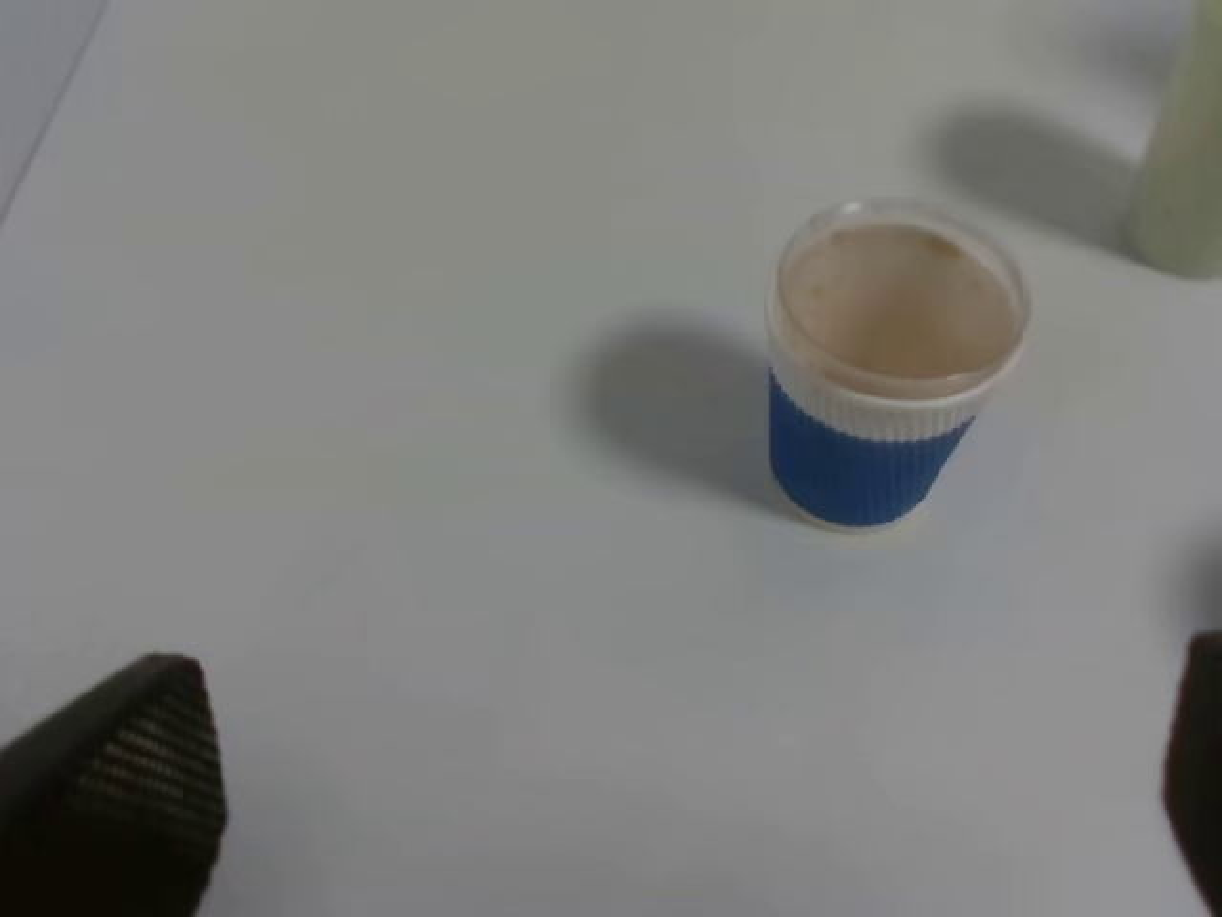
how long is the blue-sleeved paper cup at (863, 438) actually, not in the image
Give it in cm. 10.8 centimetres
